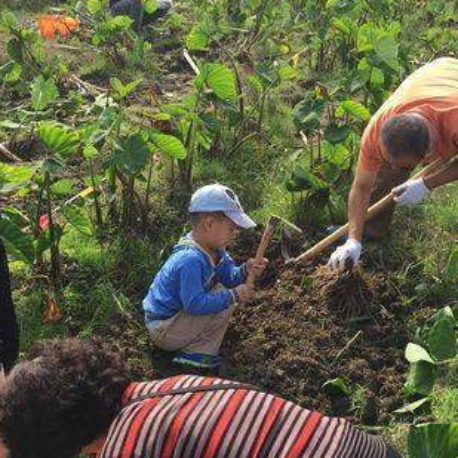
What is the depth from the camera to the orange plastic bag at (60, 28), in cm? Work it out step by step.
Opposite edges: (36, 26), (79, 26)
True span across the line of sight ~ 41.0 cm
Span in pixels = 79 - 36 = 43 px
Focal length ~ 720 px
Distance from the camera = focal length * true span / span in pixels = 720 * 41.0 / 43 = 686.5 cm
